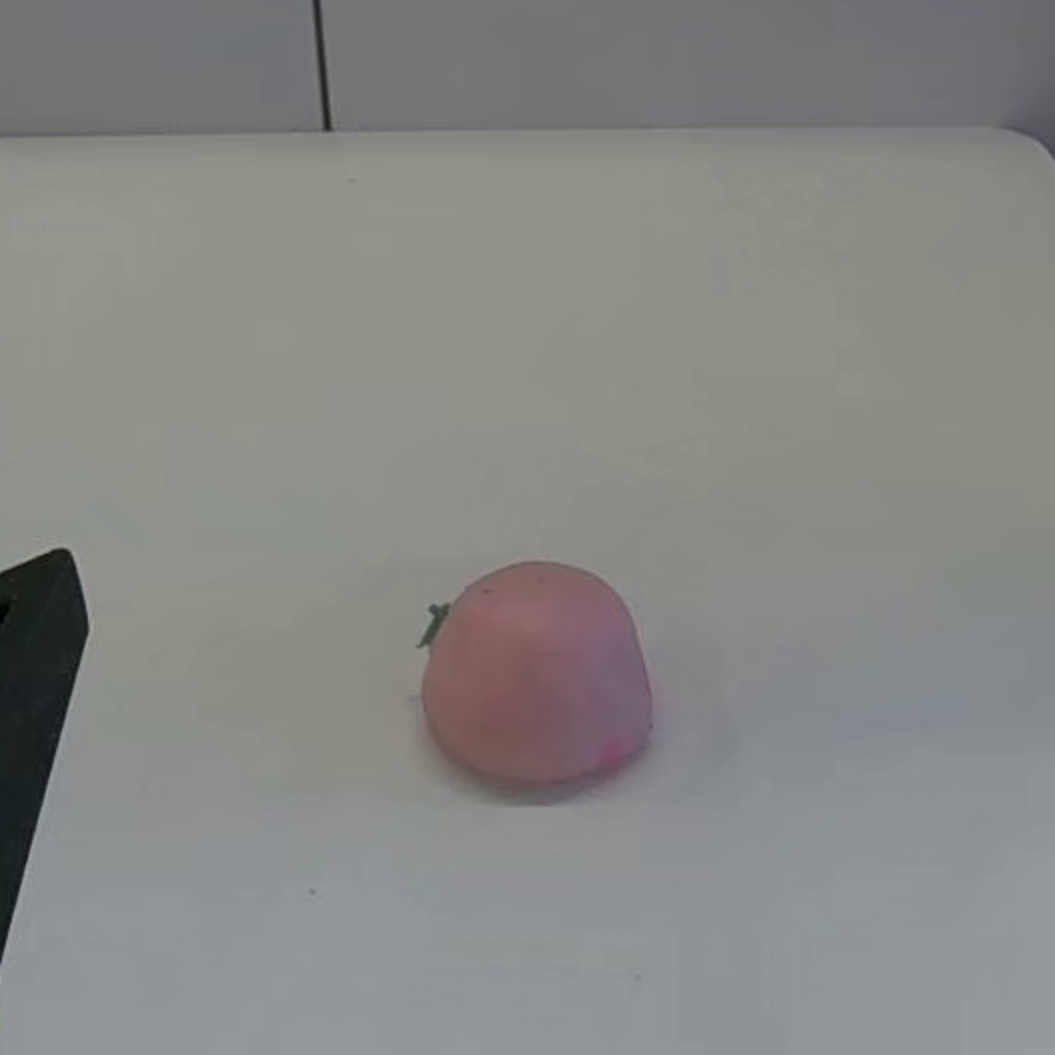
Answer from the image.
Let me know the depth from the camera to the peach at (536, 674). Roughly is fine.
12 inches
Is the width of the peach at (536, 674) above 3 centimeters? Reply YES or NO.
YES
